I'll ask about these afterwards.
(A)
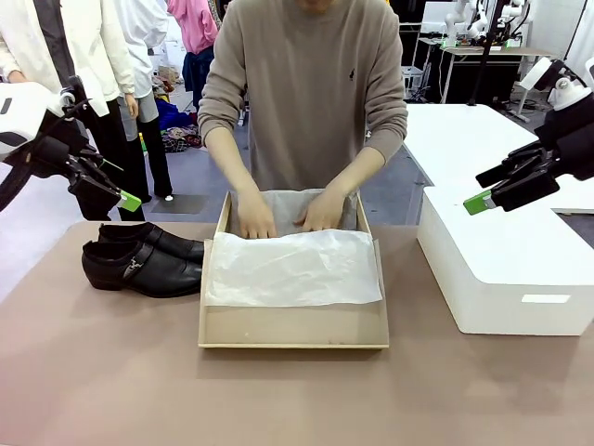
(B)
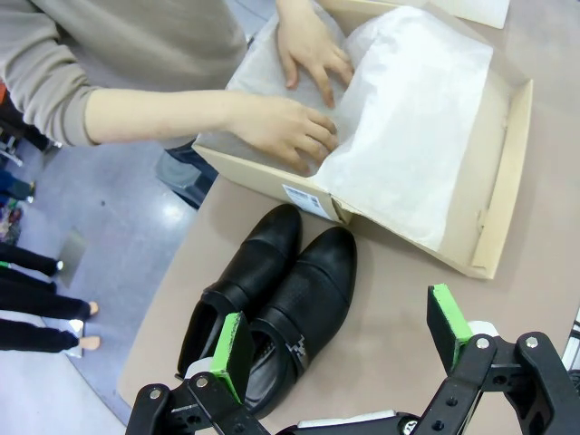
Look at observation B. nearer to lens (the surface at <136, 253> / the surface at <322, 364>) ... the surface at <322, 364>
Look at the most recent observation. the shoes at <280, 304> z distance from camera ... 38 centimeters
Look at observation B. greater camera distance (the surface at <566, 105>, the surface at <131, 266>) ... the surface at <131, 266>
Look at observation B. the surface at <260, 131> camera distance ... 38 centimeters
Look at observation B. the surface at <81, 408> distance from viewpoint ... 145 centimeters
